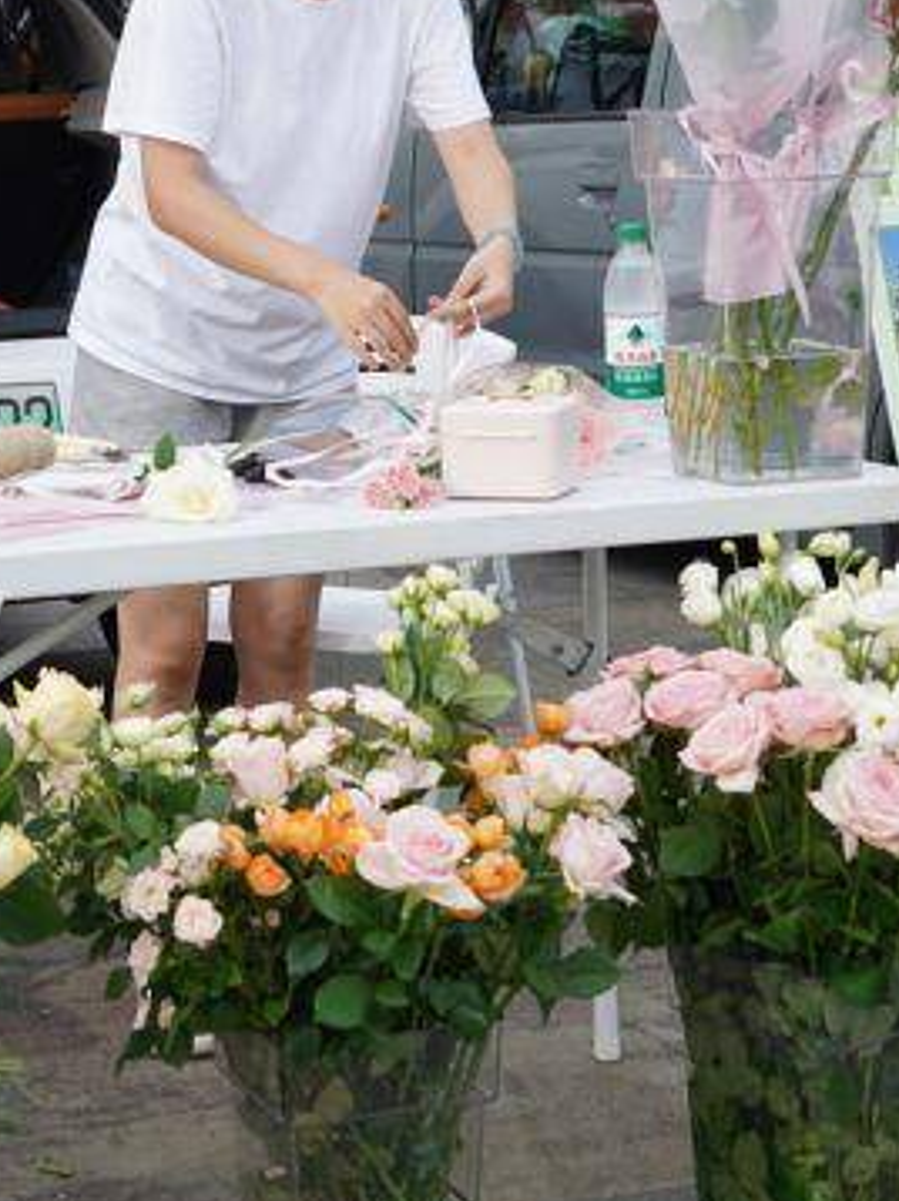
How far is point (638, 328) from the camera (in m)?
3.760
